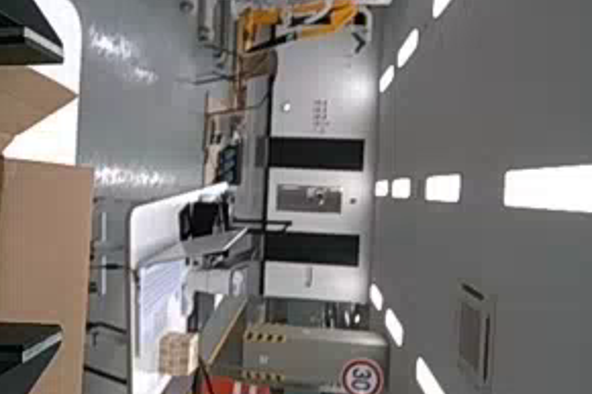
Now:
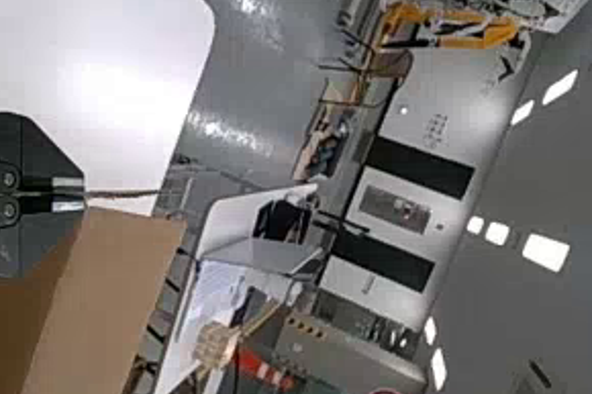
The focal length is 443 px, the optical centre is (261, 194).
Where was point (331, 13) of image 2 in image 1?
[190, 30]
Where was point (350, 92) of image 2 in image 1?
[231, 99]
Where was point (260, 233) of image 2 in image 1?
[187, 236]
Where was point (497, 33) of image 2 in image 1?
[341, 15]
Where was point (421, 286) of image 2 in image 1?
[355, 261]
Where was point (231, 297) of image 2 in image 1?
[179, 304]
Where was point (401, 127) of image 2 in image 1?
[289, 122]
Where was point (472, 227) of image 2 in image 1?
[379, 191]
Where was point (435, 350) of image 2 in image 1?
[386, 311]
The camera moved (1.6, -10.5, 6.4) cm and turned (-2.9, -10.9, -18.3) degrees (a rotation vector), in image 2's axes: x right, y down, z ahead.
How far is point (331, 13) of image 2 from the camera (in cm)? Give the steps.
Same point in image 1: (190, 30)
Lens distortion: small
Without the rotation = (190, 30) rotated by (2.9, 10.9, 18.3) degrees = (333, 4)
Shift in y = 4 - 13 = -9 px, too small to triangulate
Estimated depth ≈ 377.1 cm
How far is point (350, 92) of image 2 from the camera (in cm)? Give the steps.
Same point in image 1: (231, 99)
Lens distortion: small
Without the rotation = (231, 99) rotated by (2.9, 10.9, 18.3) degrees = (350, 83)
Shift in y = 83 - 92 = -9 px, too small to triangulate
Estimated depth ≈ 545.0 cm
